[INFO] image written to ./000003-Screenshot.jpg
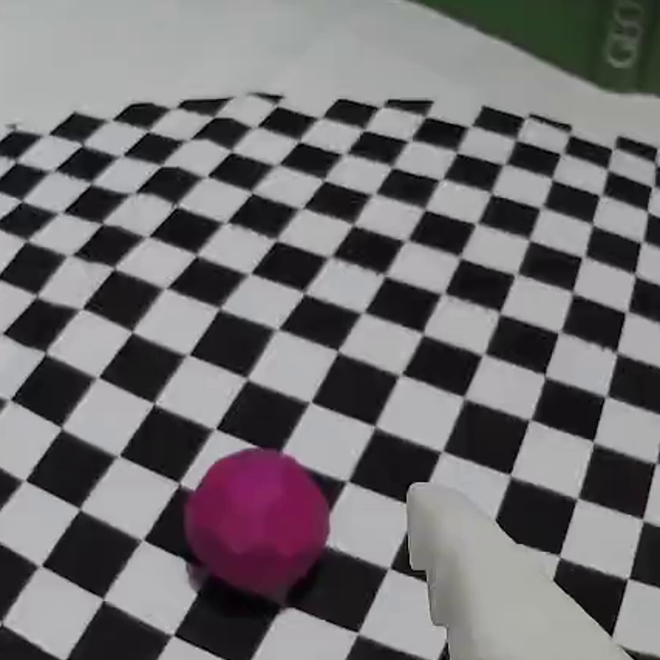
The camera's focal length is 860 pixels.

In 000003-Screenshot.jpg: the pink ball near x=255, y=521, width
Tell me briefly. 3.2 cm, roughly.
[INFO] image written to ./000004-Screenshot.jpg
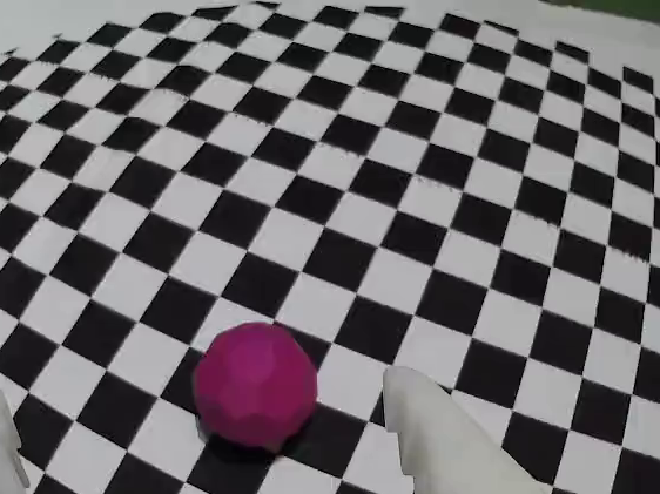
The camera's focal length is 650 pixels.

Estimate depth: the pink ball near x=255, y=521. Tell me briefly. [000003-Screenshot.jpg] Roughly 18.2 cm from the viewpoint.
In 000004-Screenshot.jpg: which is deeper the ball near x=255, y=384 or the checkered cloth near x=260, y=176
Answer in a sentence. That would be the checkered cloth.
